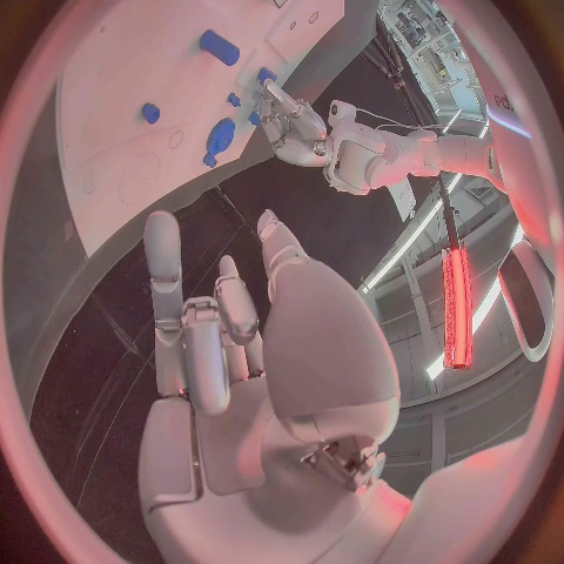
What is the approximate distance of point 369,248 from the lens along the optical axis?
107.0cm

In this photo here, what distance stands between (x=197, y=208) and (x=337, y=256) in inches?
37.08

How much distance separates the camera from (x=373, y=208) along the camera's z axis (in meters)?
0.974

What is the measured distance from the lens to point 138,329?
1.629 feet

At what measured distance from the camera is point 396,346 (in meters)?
2.065

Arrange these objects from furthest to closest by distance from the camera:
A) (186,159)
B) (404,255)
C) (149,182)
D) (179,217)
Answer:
(404,255), (179,217), (186,159), (149,182)

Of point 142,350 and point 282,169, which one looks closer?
point 142,350

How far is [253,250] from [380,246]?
0.952 m

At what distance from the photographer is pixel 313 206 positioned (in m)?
0.976

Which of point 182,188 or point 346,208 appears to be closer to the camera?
point 182,188

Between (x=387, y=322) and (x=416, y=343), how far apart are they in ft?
2.082

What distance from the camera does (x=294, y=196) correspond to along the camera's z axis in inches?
37.51

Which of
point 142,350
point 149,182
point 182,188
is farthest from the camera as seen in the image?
point 142,350

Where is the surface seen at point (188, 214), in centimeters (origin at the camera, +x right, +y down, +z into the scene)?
(-45.1, -27.5, 70.5)

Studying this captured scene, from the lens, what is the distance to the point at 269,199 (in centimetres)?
95.0

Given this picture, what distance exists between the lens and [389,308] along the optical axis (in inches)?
84.37

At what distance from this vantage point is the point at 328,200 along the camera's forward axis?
962 mm

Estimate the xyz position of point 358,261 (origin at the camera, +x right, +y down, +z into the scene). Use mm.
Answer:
(622, -123, 1106)

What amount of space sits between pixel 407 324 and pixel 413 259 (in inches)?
38.68

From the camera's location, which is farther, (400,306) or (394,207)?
(400,306)

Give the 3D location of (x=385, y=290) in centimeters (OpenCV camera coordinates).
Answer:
(170.1, 11.5, 213.0)

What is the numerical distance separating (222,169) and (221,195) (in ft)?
1.724

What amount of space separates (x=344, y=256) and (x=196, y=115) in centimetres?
112.3
